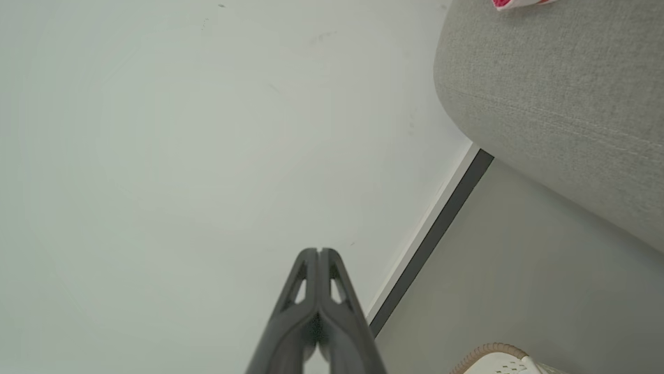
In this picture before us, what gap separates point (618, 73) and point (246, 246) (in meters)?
0.676

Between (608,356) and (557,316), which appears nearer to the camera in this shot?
(608,356)

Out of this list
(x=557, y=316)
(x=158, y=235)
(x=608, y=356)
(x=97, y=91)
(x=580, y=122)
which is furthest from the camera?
(x=158, y=235)

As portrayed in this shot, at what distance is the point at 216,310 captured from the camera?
79.1 centimetres

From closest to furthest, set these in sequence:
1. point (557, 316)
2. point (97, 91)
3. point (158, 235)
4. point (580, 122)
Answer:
point (580, 122)
point (557, 316)
point (97, 91)
point (158, 235)

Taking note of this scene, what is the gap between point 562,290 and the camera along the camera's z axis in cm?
50.4

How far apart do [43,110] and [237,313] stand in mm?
561

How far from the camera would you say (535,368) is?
33.5 cm

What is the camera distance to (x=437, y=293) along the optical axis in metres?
0.752

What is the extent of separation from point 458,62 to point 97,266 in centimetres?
78.3

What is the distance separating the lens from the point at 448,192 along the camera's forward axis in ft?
2.444

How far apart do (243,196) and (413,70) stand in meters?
0.401

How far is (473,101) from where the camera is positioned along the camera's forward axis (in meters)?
0.337

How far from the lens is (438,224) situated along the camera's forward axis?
77.9 centimetres

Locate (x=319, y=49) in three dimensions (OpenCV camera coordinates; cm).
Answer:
(-2.3, -23.1, 61.6)

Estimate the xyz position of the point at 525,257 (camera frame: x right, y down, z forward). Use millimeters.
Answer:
(335, 122, 586)

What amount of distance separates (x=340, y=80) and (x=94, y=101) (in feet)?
1.399

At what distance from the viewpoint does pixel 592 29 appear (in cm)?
20.8

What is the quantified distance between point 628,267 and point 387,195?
417 millimetres

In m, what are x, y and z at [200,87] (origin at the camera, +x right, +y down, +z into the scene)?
(-0.229, -0.171, 0.610)

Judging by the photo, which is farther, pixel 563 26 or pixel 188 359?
pixel 188 359

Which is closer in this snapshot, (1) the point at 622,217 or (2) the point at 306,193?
(1) the point at 622,217

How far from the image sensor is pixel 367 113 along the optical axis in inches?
26.36
